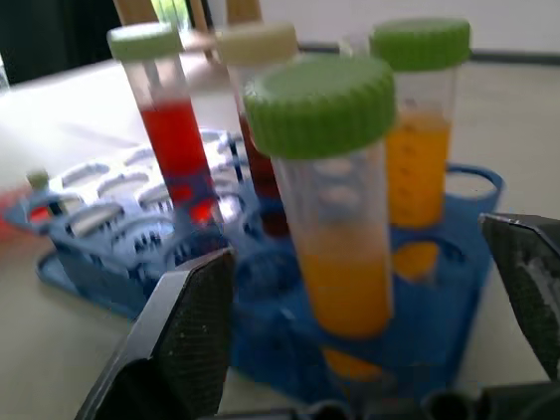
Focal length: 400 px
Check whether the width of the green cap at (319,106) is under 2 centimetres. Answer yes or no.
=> No.
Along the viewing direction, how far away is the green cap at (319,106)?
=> 7.9 centimetres.
